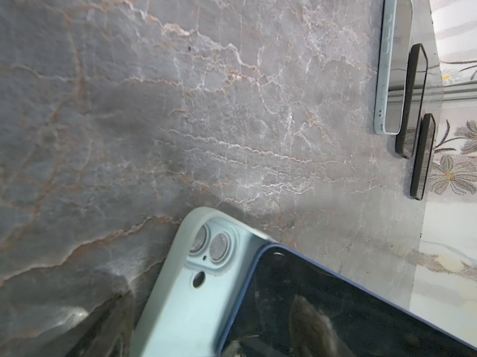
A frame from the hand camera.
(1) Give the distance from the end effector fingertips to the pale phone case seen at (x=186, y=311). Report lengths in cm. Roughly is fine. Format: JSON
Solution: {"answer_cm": 3}
